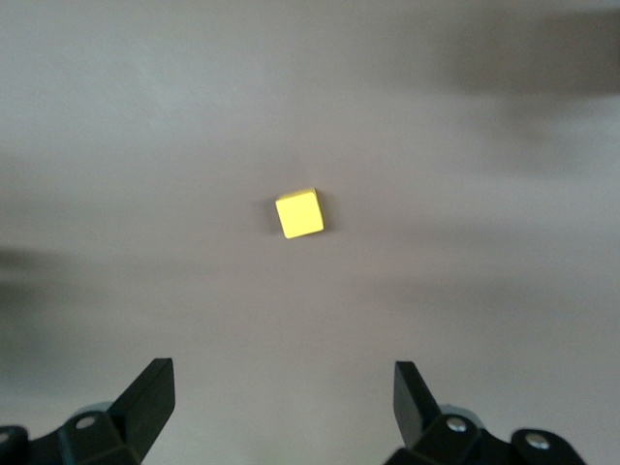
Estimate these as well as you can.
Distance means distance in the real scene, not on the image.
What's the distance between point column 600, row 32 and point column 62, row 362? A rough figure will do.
Approximately 88 cm.

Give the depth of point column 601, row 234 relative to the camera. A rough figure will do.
Approximately 51 cm.

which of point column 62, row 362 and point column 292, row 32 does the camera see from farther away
Point column 62, row 362.

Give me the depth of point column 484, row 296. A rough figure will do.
Approximately 53 cm.

